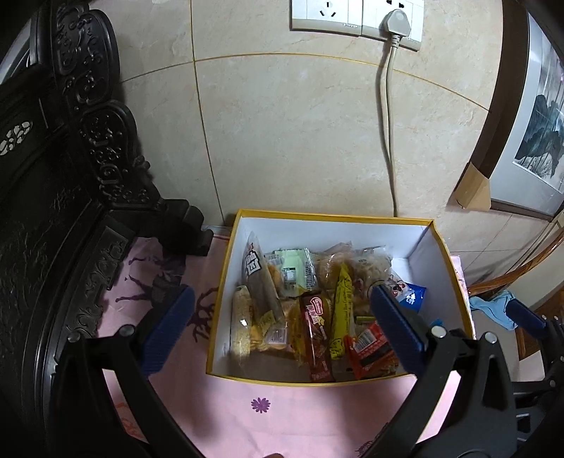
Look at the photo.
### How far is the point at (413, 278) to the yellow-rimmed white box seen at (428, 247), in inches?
About 3.1 inches

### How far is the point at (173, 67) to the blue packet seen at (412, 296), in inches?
About 20.2 inches

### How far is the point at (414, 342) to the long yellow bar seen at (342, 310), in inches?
About 8.0 inches

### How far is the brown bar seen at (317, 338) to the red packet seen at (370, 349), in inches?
About 2.7 inches

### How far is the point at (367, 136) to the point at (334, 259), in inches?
About 7.7 inches

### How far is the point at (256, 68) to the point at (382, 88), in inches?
About 6.7 inches

